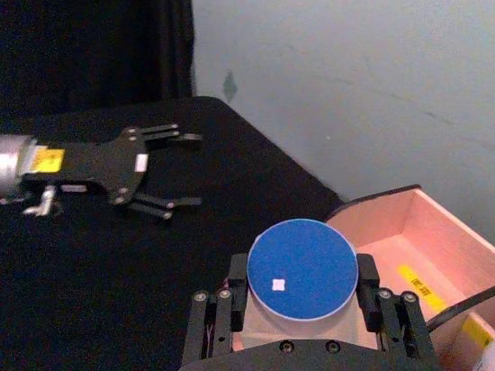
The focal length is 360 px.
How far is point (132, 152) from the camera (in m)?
0.34
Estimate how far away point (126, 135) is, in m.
0.34
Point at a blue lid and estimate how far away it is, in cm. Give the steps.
Location: (302, 266)
Opposite edges: (247, 269), (356, 269)
Span in the image = 356 - 247 = 109 px
Real span ≈ 4.5 cm
Depth = focal length × real span / span in the image = 360 × 4.5 / 109 = 14.9 cm
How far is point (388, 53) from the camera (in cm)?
40.8
